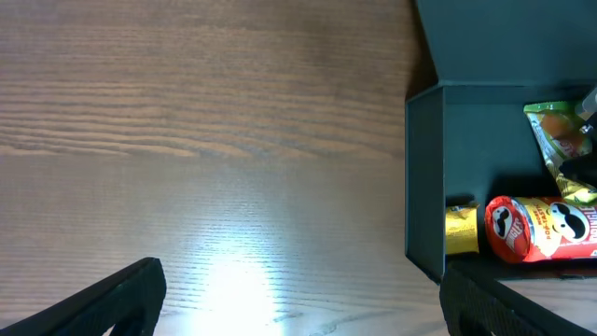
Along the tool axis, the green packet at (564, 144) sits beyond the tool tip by 0.236 m.
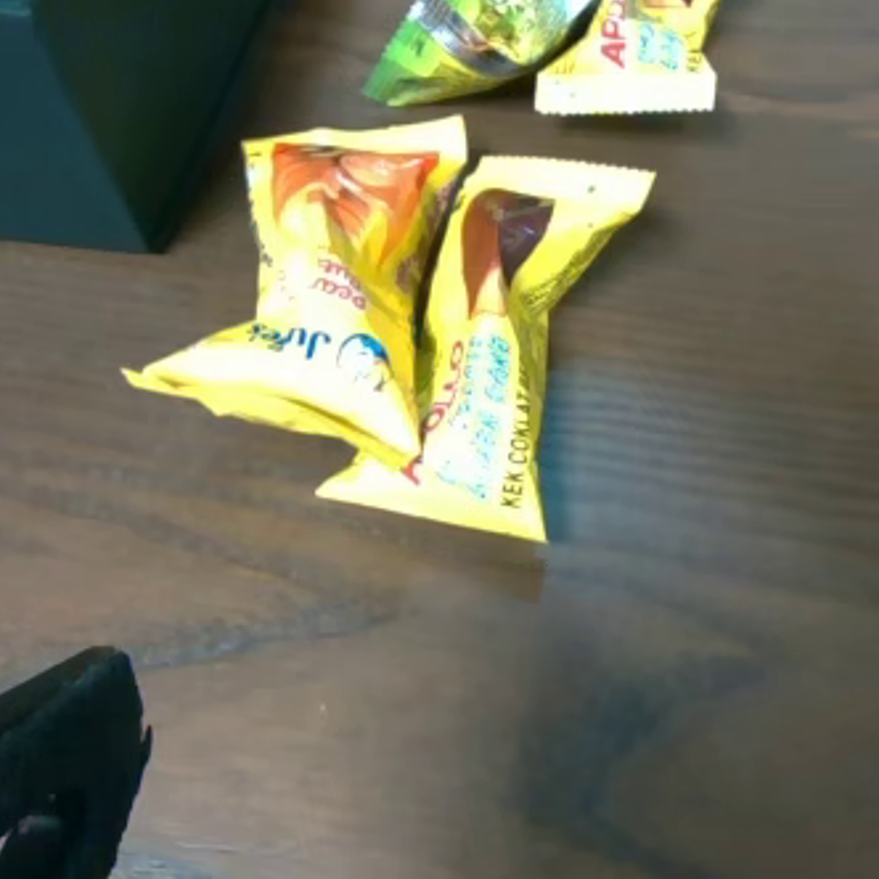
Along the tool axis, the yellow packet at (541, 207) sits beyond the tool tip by 0.150 m.
